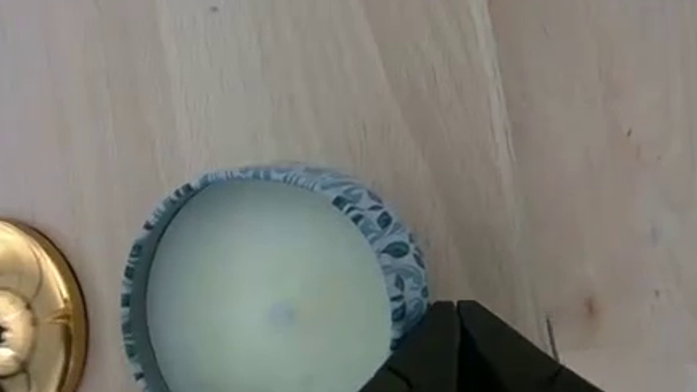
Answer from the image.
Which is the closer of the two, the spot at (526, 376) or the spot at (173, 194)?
the spot at (526, 376)

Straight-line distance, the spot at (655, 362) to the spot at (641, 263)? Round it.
approximately 0.05 m

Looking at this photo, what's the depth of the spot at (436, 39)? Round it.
approximately 0.13 m

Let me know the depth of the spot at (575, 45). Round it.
approximately 0.25 m

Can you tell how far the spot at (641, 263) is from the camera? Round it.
approximately 0.24 m

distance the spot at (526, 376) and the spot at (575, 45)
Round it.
approximately 0.23 m

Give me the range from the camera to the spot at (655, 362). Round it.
approximately 0.23 m

